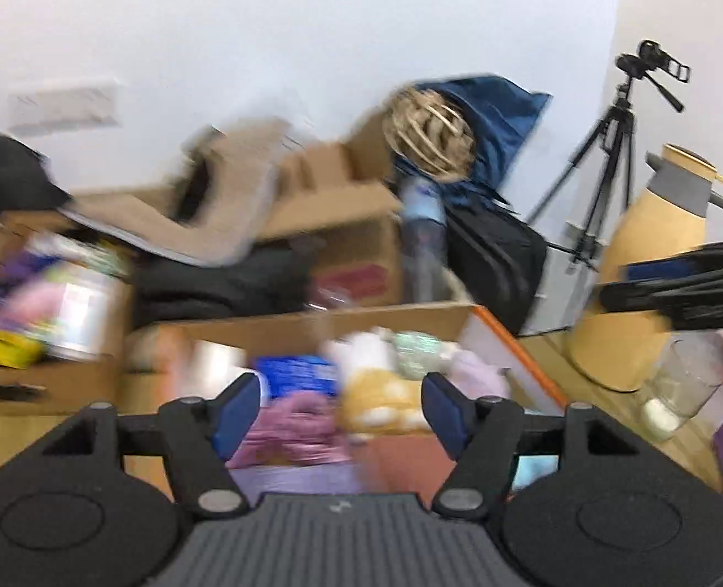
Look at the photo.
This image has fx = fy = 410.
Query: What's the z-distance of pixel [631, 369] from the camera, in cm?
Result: about 44.3 cm
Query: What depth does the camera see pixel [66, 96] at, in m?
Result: about 0.606 m
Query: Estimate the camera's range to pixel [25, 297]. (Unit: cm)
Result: about 32.4 cm
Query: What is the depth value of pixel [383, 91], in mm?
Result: about 864 mm
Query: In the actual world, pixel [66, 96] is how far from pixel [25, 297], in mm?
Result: about 553 mm
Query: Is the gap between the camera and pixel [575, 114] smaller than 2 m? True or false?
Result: true
